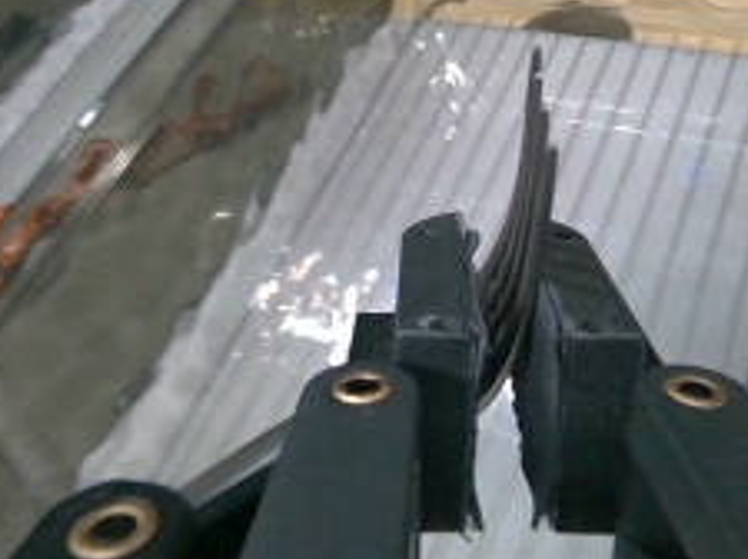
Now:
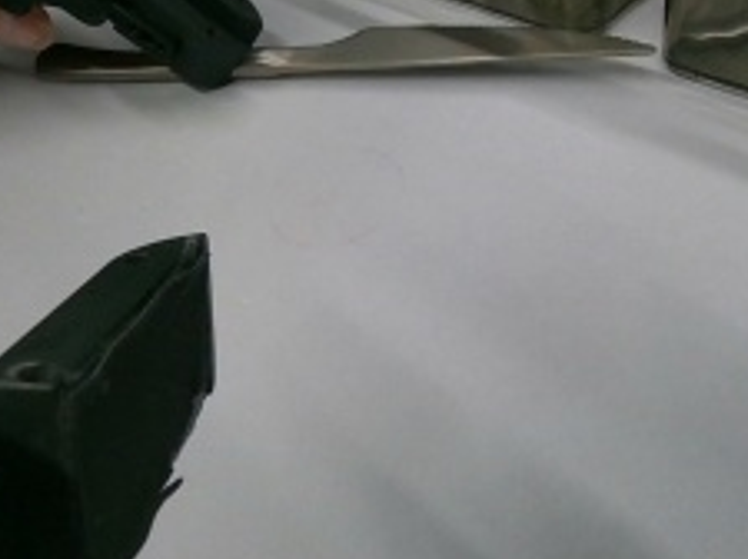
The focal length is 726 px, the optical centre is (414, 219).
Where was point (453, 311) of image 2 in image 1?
out of view
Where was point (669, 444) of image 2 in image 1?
out of view
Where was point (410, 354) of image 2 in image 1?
out of view
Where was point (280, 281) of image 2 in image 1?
out of view
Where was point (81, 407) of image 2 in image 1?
on the gripper
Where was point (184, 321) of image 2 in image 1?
on the gripper
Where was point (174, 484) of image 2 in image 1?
out of view
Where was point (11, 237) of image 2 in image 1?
out of view
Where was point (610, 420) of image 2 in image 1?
out of view
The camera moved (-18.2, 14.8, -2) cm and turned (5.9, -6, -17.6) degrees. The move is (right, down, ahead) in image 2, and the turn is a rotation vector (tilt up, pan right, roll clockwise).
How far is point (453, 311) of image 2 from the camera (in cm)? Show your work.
Match in image 1: out of view, so can't triangulate
Depth by eye ≈ 16.6 cm
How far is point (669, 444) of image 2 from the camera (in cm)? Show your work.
Match in image 1: out of view, so can't triangulate
Depth by eye ≈ 13.5 cm
